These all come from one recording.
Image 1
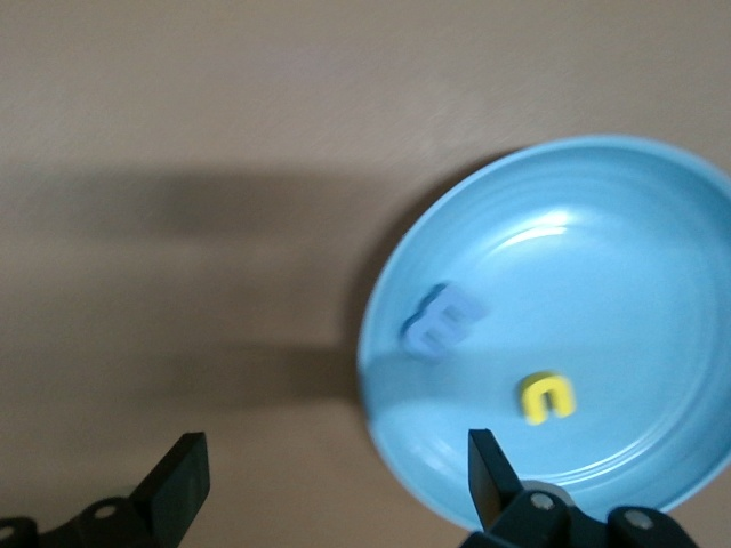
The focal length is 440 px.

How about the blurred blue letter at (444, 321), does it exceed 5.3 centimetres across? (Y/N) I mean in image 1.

N

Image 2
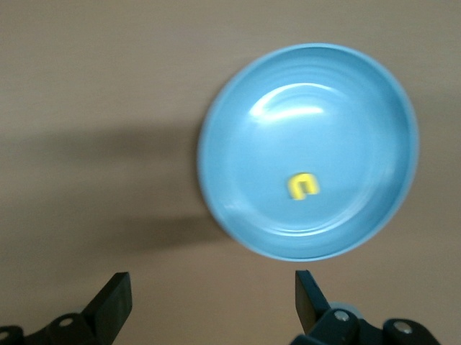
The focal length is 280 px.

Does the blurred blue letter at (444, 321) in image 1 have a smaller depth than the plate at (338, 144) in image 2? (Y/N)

Y

